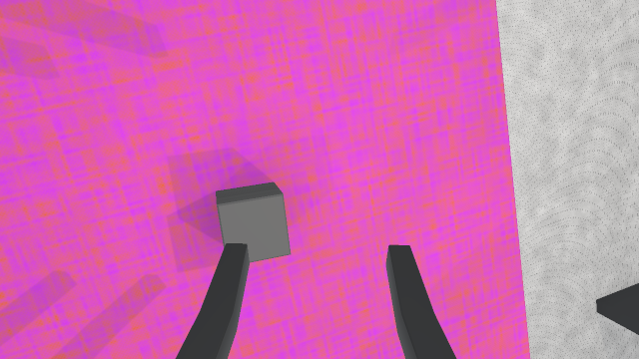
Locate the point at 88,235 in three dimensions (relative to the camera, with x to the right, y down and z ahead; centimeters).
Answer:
(-11.2, 2.7, 19.8)

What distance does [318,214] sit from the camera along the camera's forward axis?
226 millimetres

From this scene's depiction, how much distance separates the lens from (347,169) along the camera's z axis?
8.90 inches

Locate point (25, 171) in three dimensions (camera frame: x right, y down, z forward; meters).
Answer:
(-0.134, -0.004, 0.186)

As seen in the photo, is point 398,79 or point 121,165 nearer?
point 121,165

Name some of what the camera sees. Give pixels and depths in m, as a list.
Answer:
- block (255,219): 0.187 m

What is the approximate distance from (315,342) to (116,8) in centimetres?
20.3

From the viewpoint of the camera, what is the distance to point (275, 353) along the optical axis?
235 mm

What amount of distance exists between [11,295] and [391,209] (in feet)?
0.648

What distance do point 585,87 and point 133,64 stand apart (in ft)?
4.727

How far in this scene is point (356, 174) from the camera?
0.228m

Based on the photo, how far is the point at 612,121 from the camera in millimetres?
1326

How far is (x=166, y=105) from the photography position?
0.196m

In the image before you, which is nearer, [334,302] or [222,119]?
[222,119]

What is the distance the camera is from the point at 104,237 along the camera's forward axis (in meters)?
0.200

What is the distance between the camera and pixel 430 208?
0.244m

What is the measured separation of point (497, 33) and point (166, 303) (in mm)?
237
